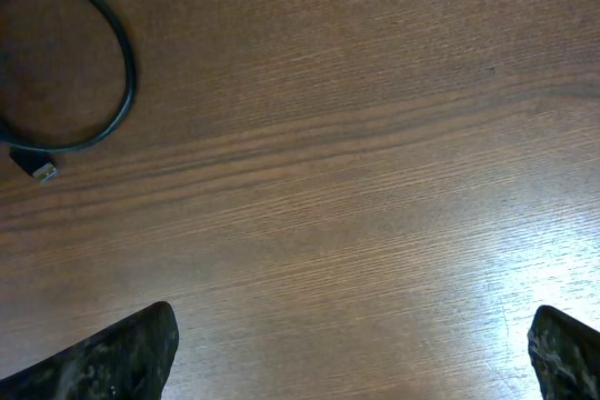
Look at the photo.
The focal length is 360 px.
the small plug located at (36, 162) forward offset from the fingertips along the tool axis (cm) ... 15.9
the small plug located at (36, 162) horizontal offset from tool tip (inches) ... left by 8.6
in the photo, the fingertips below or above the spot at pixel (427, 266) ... below
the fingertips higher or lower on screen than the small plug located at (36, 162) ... lower
